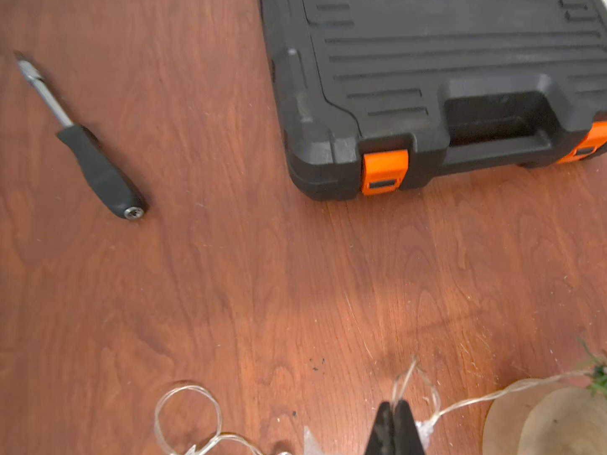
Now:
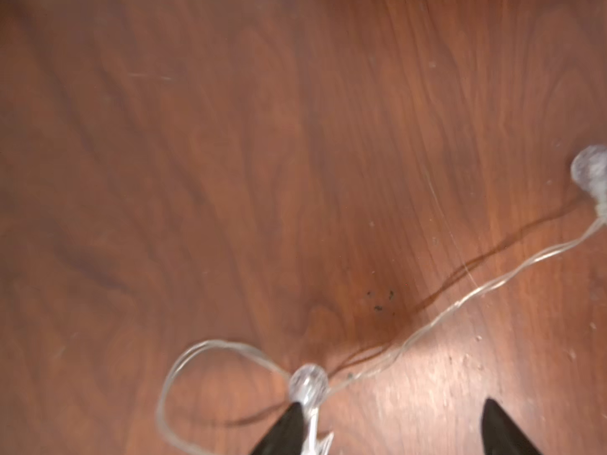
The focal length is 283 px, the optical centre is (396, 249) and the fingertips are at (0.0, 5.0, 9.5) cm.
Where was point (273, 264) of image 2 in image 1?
[258, 341]
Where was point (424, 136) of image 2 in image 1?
[346, 277]
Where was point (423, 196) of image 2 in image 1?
[344, 306]
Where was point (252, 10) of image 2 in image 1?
[269, 221]
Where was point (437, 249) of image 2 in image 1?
[350, 335]
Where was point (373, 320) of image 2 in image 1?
[312, 377]
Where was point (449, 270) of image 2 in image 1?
[356, 347]
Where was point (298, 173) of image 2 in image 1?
[280, 293]
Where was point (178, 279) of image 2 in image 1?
[202, 349]
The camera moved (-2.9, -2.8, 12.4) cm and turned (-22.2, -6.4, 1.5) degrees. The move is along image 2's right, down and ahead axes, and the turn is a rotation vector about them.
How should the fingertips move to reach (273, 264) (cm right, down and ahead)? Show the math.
In image 1: (258, 341)
Lens distortion: small, but non-square pixels can throw off triangulation
Depth by eye ≈ 12.5 cm
Right of the camera = (x - centre x) * depth / focal length = (273 - 396) * 12.5 / 283 = -5.4 cm
Down from the camera = (y - centre y) * depth / focal length = (264 - 249) * 12.5 / 283 = 0.7 cm
From the fingertips = (right, down, depth) - fingertips = (-5.4, 0.7, 12.5) - (0.0, 5.0, 9.5) = (-5.4, -4.3, 3.0) cm
Is that point where the fingertips would close? no
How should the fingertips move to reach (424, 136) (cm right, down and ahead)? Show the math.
In image 1: (346, 277)
Lens distortion: small
Corrected for the turn = (346, 277) rotated by (22.2, 6.4, -1.5) degrees = (377, 166)
Parallax in x = 377 - 424 = -47 px
Pixels from centre = 377 - 396 = -19 px
Depth = (focal length * move right - pixels from centre * move ahead) / parallax = (283 * (-2.9) - (-19) * 12.4) / (-47) = (-820.7 - (-235.6)) / (-47) = -585.1 / (-47) = 12.4 cm
Right of the camera ≈ 1.2 cm
Down from the camera ≈ -4.7 cm
From the fingertips = (right, down, depth) - fingertips = (1.2, -4.7, 12.4) - (0.0, 5.0, 9.5) = (1.2, -9.7, 2.9) cm
Is that point where the fingertips would close? no
